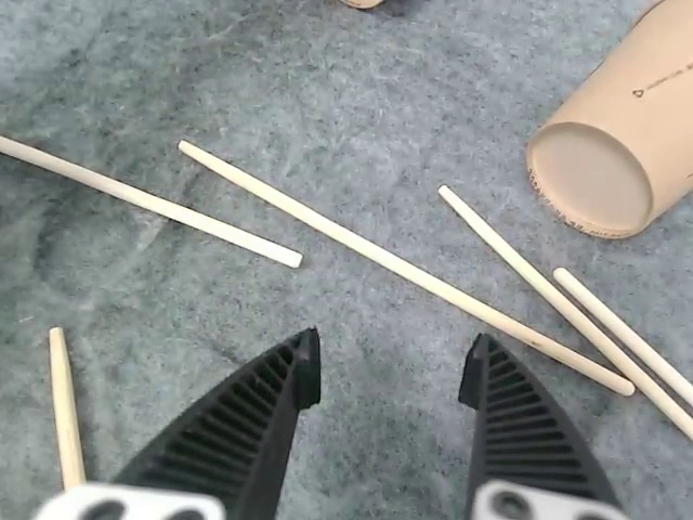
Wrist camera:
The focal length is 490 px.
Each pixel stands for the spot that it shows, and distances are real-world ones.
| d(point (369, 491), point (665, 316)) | 12.7 cm |
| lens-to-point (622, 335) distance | 17.7 cm |
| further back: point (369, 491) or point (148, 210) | point (148, 210) |
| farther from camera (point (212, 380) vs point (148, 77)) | point (148, 77) |
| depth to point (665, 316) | 18.4 cm |
